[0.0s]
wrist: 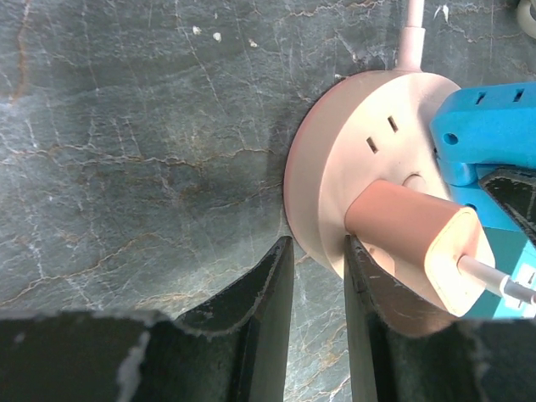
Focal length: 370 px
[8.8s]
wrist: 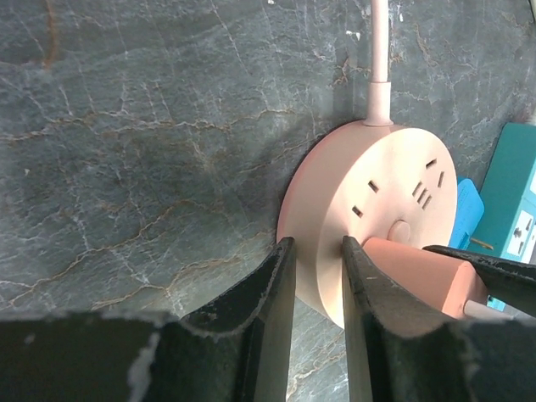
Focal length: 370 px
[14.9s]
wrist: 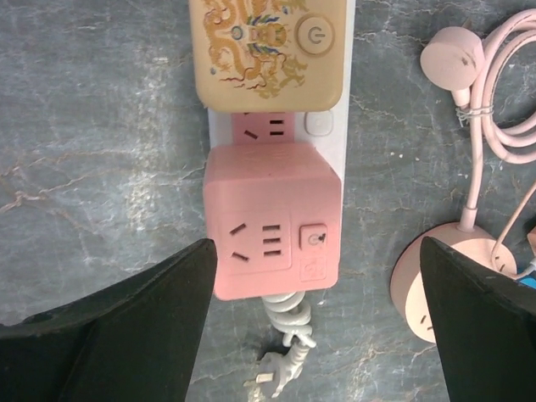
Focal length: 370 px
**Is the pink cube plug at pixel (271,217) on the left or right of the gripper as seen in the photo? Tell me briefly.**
Left.

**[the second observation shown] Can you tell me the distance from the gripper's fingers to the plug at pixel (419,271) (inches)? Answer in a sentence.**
The plug at pixel (419,271) is 1.6 in away.

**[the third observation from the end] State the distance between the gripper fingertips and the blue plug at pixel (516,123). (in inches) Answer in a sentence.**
I estimate 3.4 in.

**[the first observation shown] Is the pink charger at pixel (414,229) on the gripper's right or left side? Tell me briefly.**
Right!

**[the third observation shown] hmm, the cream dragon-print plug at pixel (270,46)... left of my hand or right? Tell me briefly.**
Left for the cream dragon-print plug at pixel (270,46).

